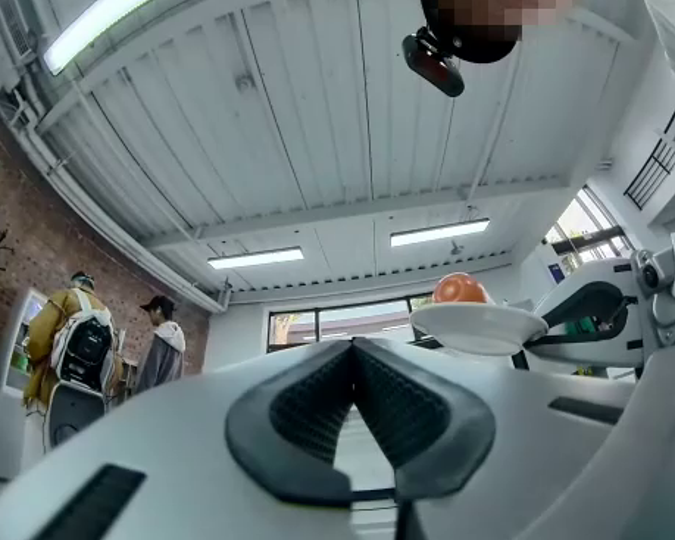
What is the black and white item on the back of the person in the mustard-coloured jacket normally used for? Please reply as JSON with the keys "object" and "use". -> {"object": "backpack", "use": "carrying belongings on the back"}
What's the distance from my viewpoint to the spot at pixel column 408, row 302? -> 3.81 m, roughly.
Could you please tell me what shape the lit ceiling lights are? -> The lit ceiling lights are long, narrow rectangles.
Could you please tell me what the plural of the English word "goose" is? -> Geese
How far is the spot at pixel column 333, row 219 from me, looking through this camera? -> Somewhere near 2.17 m.
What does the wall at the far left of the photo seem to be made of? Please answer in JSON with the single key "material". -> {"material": "brick"}
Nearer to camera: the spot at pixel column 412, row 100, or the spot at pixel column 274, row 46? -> The spot at pixel column 274, row 46 is closer to the camera.
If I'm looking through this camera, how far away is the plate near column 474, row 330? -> 0.15 m or so.
